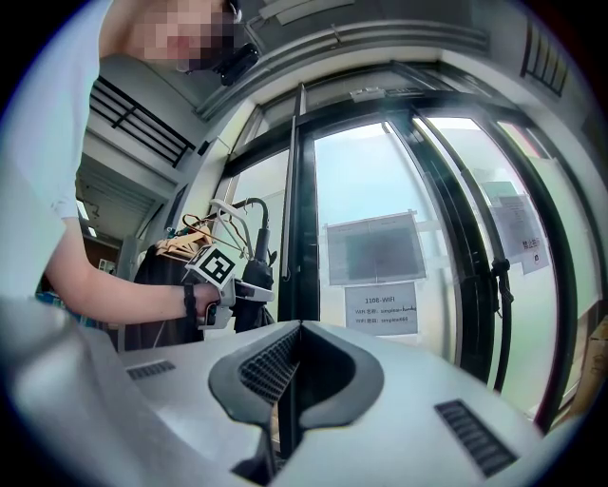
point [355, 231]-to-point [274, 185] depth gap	16 inches.
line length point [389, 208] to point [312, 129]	38 inches.
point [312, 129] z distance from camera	40 inches.
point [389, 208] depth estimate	24 inches.
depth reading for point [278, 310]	25 inches.
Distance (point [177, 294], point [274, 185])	40 inches.
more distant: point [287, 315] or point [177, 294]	Point [287, 315].
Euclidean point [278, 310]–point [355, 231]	20 inches.
